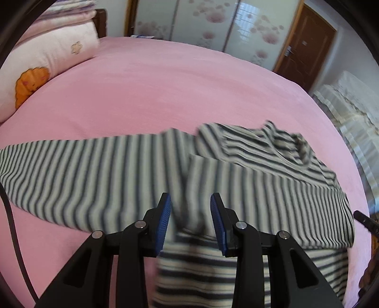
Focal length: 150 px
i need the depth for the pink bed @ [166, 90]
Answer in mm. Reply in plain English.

The pink bed @ [166, 90] lies at roughly 284 mm from the camera.

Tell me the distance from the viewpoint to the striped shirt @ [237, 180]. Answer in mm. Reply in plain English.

From where the picture was taken, the striped shirt @ [237, 180] is about 155 mm away.

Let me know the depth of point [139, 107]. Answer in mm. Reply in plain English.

Point [139, 107] lies at roughly 230 mm from the camera.

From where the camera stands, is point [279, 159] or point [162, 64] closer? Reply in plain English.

Of the two, point [279, 159] and point [162, 64], the one nearest the camera is point [279, 159].

